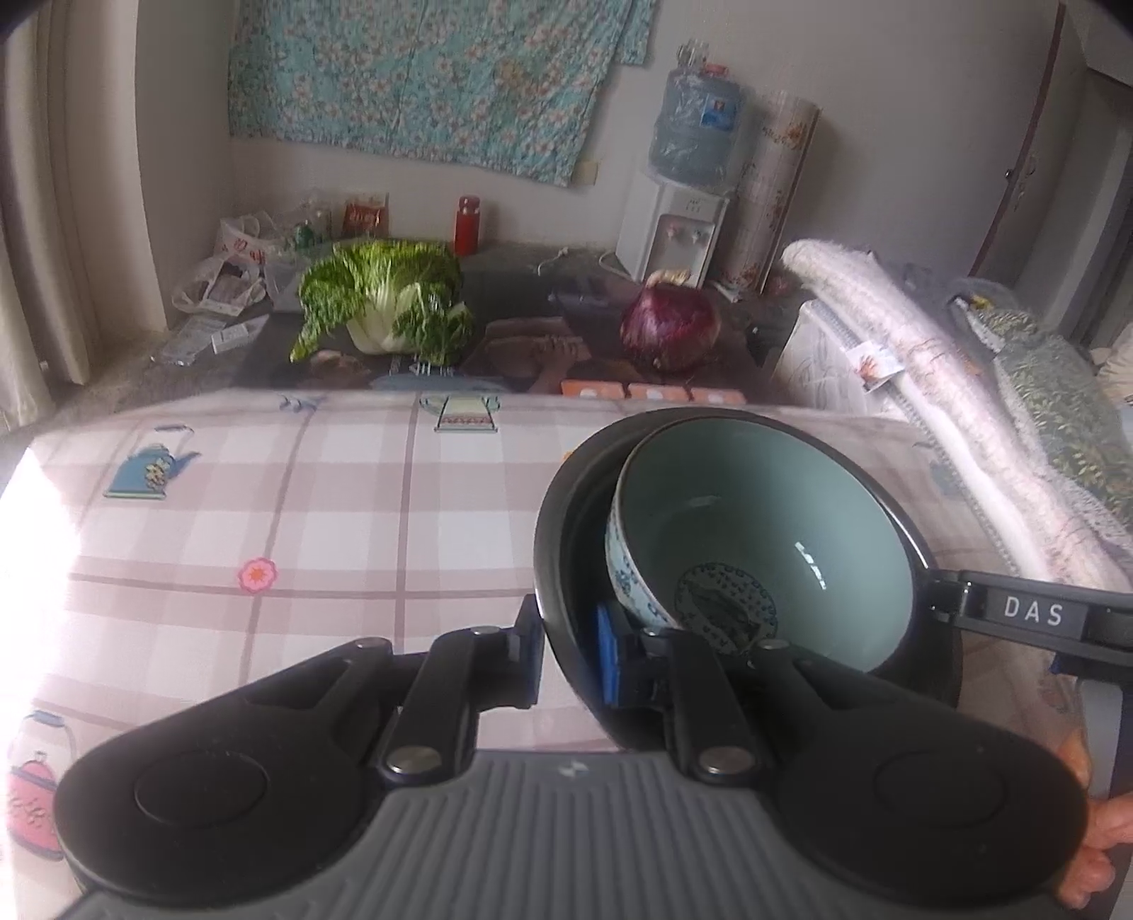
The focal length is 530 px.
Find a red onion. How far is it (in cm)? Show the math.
Pixel: (670, 327)
Edge pixels: (626, 309), (713, 344)
Apparent span = √((713 - 626)² + (344 - 309)²) = 94 px
Actual span ≈ 8.9 cm
Distance from the camera = focal length · actual span / apparent span = 530 · 8.9 / 94 = 50.2 cm
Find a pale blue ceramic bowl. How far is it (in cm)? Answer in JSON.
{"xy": [741, 535], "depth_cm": 21.1}
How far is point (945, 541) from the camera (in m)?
0.333
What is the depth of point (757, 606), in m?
0.204
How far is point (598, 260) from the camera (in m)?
1.785
